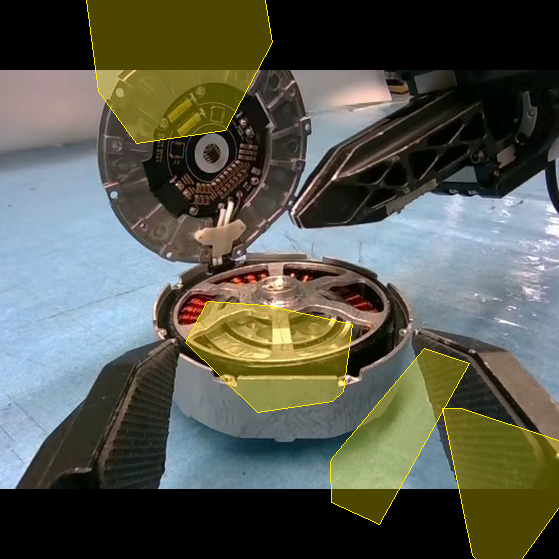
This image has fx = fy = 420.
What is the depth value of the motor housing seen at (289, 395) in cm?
It's roughly 11.6 cm from the lens.

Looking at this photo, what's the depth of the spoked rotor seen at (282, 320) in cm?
Its depth is about 14.3 cm.

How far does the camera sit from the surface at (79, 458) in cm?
It's 6.0 cm away.

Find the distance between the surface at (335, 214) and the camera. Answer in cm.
The camera is 14.1 cm from the surface at (335, 214).

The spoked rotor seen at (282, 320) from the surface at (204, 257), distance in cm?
Best guess: 5.2 cm.

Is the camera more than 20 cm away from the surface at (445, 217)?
Yep

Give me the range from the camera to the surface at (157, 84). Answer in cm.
I'd say 13.9 cm.

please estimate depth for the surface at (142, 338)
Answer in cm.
18.6 cm from the camera.

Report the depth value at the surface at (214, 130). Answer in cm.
Close to 16.3 cm.

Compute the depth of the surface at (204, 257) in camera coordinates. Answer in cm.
I'd say 17.6 cm.

